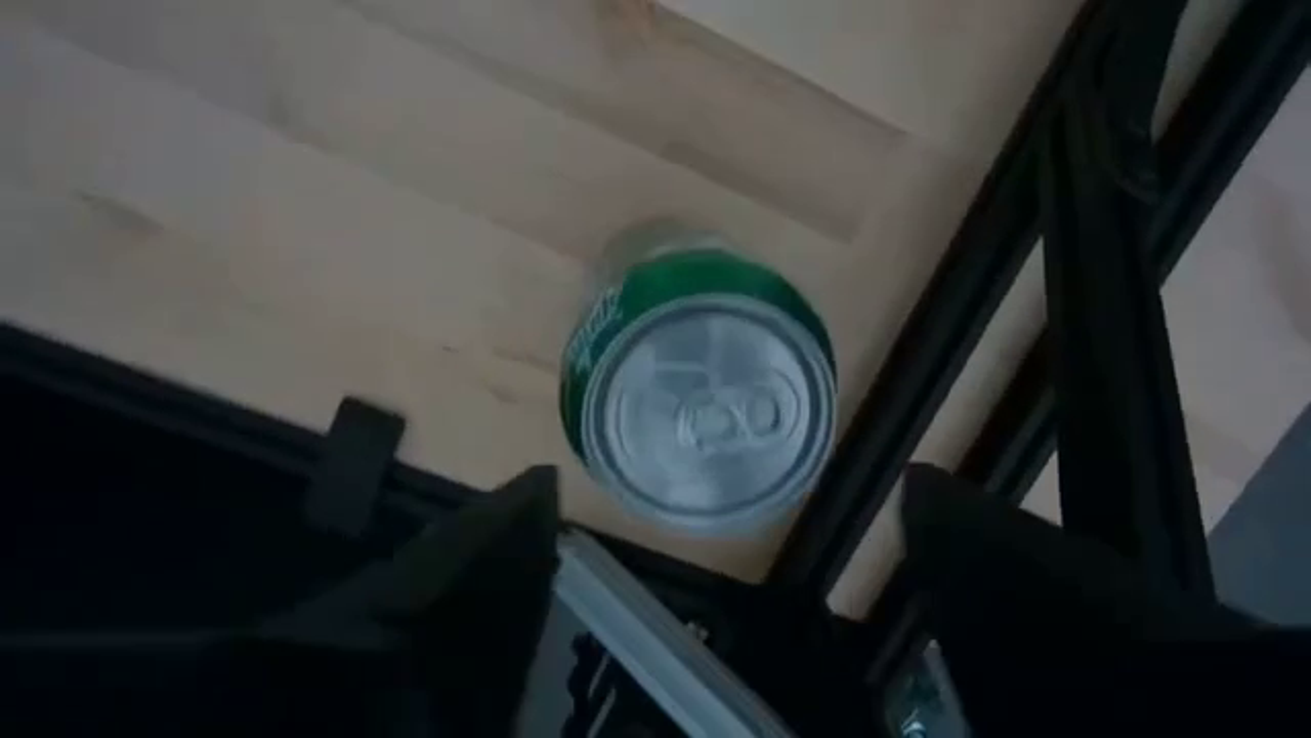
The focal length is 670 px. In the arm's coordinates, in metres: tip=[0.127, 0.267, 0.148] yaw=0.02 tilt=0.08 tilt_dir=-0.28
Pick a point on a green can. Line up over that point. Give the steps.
Green can: pixel (705, 390)
Going straight down, the gripper lands at: (702, 403)
Gap right in the picture ≈ 0.001 m
Gap up in the picture ≈ 0.003 m
Picture right, in the arm's axes = (cos(yaw), sin(yaw)) = (cos(0.02), sin(0.02)) = (1.000, 0.020)
Picture up, in the arm's axes = (-sin(yaw), cos(yaw)) = (-0.020, 1.000)
Move = gap right · picture right + gap up · picture up = 0.001 · (1.000, 0.020) + 0.003 · (-0.020, 1.000) = (0.001, 0.003) m
New position = tip + move = (0.127, 0.267) + (0.001, 0.003) = (0.128, 0.270) m
Length of the move = √(0.001² + 0.003²) = 0.003 m
Lined up to begin with (within 0.02 m)? 0.003 < 0.02, so yes
